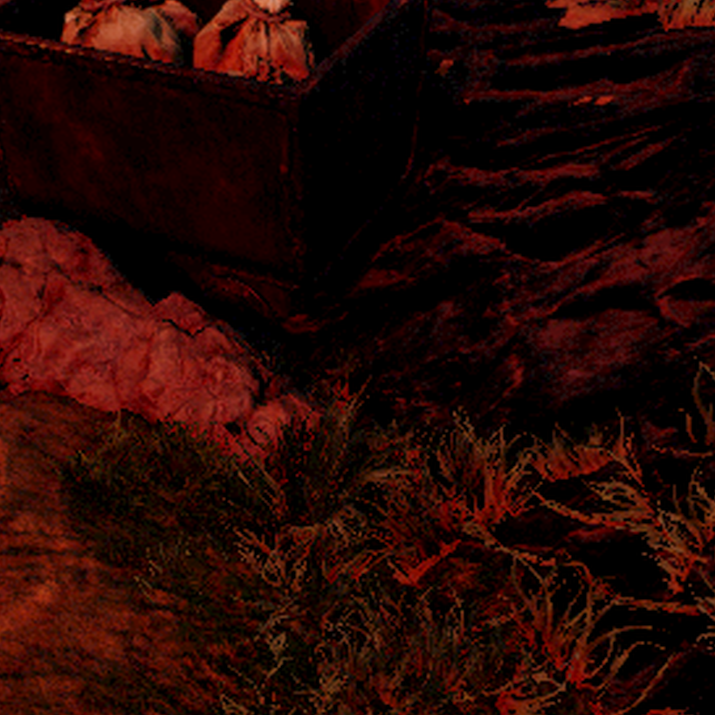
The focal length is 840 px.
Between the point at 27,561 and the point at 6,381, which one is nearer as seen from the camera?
the point at 27,561

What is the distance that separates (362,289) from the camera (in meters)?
3.61

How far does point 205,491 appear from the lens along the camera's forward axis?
239 centimetres

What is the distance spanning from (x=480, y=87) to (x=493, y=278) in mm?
1413

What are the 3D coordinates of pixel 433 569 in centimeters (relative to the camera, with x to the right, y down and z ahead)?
(23, 66, 252)

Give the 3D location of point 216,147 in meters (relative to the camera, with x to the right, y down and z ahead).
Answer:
(-0.51, -0.69, 3.05)

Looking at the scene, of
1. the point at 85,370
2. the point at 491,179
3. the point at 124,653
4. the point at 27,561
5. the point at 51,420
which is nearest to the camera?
the point at 124,653

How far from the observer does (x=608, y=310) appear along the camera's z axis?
286cm

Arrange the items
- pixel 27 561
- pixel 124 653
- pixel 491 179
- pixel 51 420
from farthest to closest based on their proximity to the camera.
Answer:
pixel 491 179 → pixel 51 420 → pixel 27 561 → pixel 124 653

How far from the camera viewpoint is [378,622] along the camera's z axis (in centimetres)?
207

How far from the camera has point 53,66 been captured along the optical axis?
3157 millimetres

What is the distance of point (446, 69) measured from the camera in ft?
14.9

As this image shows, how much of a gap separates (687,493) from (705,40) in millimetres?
2320

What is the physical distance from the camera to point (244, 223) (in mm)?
3198

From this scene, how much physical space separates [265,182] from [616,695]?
78.5 inches

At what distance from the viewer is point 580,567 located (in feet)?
7.50

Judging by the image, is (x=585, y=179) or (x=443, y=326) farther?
(x=585, y=179)

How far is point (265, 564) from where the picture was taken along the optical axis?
2112 millimetres

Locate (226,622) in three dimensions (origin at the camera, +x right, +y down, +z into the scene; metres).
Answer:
(-0.33, 0.67, 2.01)

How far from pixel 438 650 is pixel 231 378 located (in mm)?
1316

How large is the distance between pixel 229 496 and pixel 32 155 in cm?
183

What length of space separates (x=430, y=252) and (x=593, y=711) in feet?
6.65

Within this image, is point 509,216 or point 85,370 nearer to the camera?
point 85,370
